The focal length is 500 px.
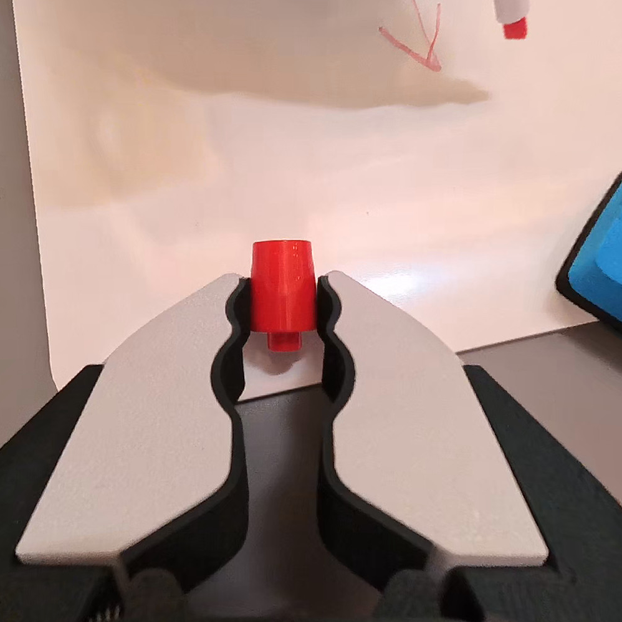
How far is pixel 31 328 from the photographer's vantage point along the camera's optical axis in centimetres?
14.4

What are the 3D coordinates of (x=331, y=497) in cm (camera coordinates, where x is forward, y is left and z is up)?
(7.3, -0.2, -2.7)

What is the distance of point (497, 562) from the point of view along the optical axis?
0.065 metres

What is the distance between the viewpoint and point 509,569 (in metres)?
0.064

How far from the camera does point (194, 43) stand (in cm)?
16.9

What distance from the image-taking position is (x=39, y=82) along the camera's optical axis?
163 mm

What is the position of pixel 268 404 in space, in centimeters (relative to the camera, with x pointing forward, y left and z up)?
(14.2, 1.3, -2.7)

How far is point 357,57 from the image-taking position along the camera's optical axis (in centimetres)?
17.1

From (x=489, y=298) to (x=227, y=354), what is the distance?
0.088 metres

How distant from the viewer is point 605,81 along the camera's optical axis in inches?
6.76

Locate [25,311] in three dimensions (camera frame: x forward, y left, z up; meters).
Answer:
(0.145, 0.086, 0.000)

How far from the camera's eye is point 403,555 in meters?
0.067

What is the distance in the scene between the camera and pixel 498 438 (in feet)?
0.268
